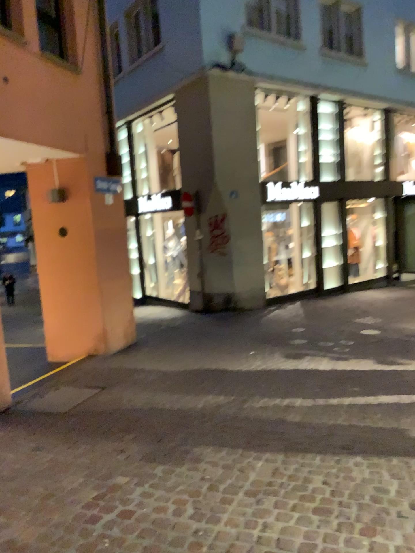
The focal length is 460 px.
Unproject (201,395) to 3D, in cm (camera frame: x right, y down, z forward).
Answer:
(-5, 123, 454)

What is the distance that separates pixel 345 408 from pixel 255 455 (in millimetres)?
1214

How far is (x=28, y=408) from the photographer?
14.1 ft

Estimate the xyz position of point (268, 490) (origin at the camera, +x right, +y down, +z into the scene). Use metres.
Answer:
(0.36, 1.31, 2.74)

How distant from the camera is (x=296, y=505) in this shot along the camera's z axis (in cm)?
256

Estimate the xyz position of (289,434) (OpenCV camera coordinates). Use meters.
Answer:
(0.64, 1.26, 3.54)

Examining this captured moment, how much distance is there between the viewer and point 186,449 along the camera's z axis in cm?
335

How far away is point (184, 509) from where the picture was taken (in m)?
2.56

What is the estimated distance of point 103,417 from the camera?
403cm

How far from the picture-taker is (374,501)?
2.57m

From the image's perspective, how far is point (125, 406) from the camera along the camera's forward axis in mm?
4289

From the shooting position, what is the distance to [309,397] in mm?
4348

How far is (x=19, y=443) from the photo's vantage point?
3.55 m

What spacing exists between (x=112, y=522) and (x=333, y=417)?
210 cm
